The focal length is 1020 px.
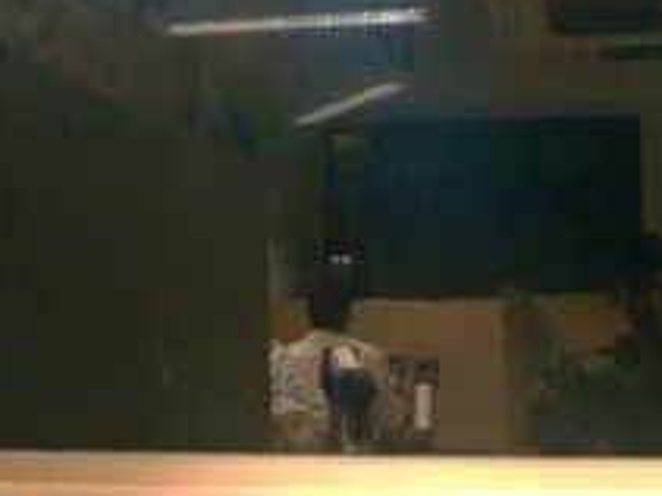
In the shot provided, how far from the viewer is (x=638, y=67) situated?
775 millimetres

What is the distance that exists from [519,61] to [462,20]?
5.7 cm

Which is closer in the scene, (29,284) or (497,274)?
(497,274)

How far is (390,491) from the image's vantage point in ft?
2.429

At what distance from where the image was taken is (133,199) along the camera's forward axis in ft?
2.881

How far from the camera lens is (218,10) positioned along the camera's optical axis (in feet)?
2.862

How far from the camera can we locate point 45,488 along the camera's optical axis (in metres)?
0.814

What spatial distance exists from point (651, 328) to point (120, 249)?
1.427 ft

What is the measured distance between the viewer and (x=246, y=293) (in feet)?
2.758

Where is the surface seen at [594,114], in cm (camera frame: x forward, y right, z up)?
(78.0, 20.8, 10.5)

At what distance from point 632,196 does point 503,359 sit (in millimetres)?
160

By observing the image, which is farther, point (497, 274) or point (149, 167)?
point (149, 167)

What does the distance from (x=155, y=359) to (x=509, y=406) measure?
29.0cm

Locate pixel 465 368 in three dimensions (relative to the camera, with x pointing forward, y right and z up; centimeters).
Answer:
(78.3, 10.6, -9.3)

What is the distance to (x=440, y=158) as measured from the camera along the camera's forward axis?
809 mm

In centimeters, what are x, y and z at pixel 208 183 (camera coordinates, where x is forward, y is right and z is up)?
(86.2, -9.6, 5.3)

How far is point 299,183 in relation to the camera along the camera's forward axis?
84.0 centimetres

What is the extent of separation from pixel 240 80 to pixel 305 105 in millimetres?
61

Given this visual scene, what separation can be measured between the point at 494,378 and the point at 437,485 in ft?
0.314

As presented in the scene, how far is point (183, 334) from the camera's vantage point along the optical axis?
0.851 meters
